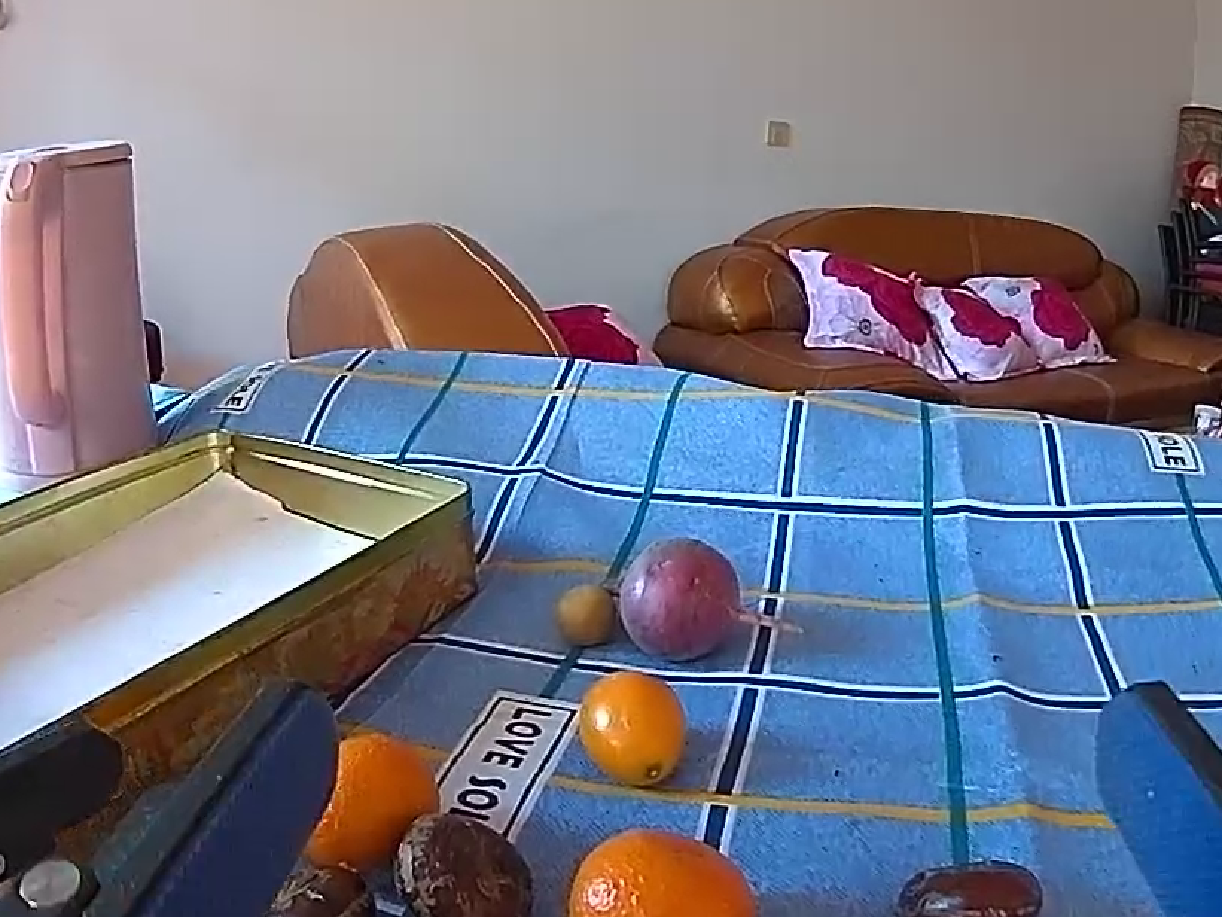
1. Laying a cloth over one half of the frame, right or left, which half leaves the pink kettle covered?
Left.
2. Could the gripper sweep through the whole left half of the photo and hit the pink kettle?
Yes.
3. Turn the image upside down: which of the purple round fruit located at (679, 599) or the pink kettle would now appear lower?
The pink kettle.
